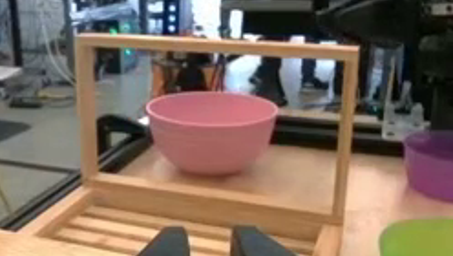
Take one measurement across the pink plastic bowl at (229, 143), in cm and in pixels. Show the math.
Real size ≈ 12.7 cm
Edge pixels: (152, 133), (271, 133)
Apparent size = 271 - 152 = 119 px
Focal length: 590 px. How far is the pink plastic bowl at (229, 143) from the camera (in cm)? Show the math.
Distance from the camera = focal length * real size / apparent size = 590 * 12.7 / 119 = 63.0 cm
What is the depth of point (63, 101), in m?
4.048
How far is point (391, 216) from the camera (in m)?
0.557
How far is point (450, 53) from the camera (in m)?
0.668
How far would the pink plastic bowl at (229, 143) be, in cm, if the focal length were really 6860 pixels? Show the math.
Distance from the camera = focal length * real size / apparent size = 6860 * 12.7 / 119 = 732.1 cm
